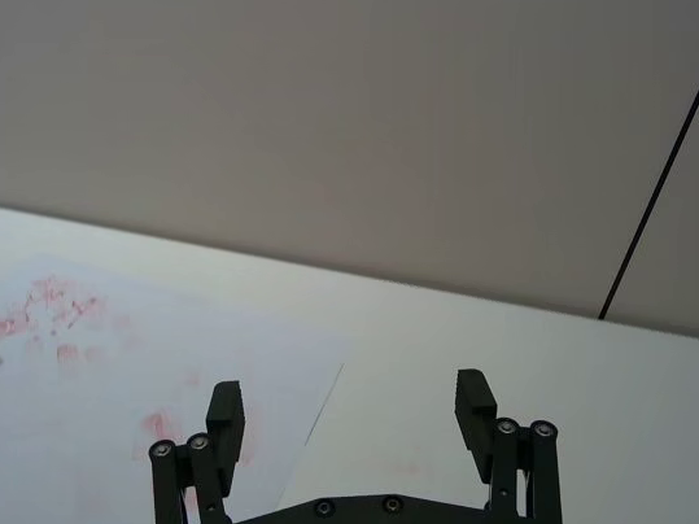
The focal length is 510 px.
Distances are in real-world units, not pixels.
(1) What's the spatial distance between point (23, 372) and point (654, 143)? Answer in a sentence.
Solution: The direct distance between point (23, 372) and point (654, 143) works out to 47.2 centimetres.
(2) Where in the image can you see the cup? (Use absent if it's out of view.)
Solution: absent
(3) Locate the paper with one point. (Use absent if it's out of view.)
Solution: (79, 378)
